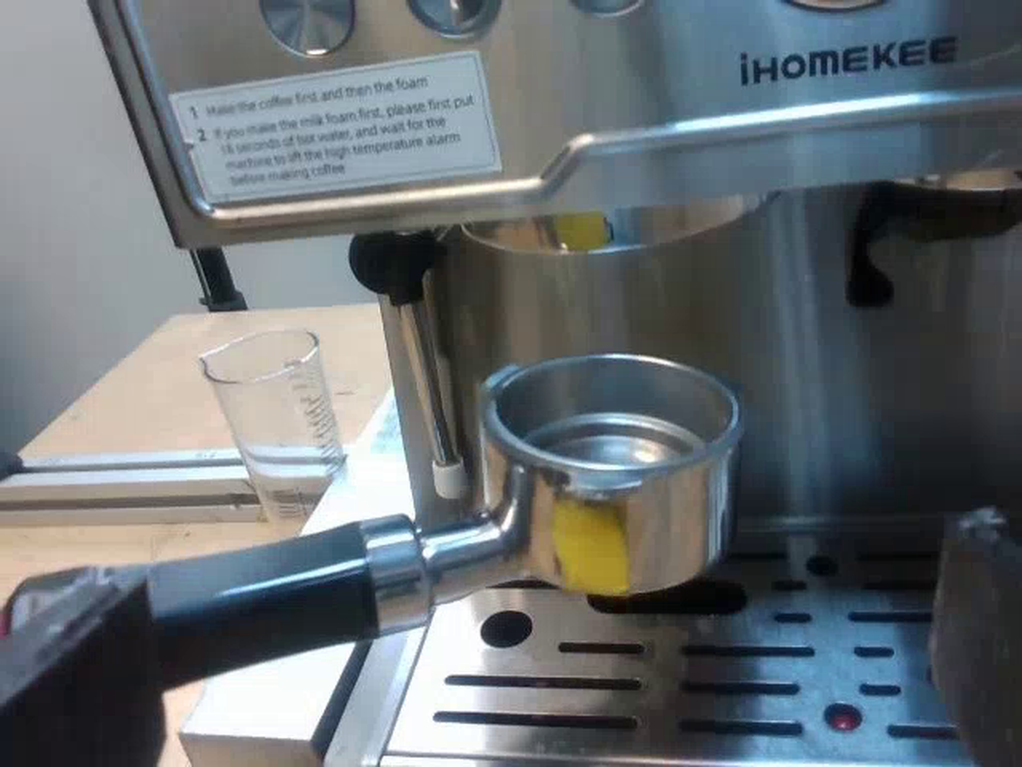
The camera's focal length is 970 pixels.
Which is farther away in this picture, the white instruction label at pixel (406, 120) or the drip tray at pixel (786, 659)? Probably the drip tray.
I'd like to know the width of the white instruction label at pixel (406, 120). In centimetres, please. 2.4 cm, roughly.
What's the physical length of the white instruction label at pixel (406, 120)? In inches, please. It comes to about 2.7 in.
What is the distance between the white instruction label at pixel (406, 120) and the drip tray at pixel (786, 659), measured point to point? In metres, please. Estimated: 0.211 m.
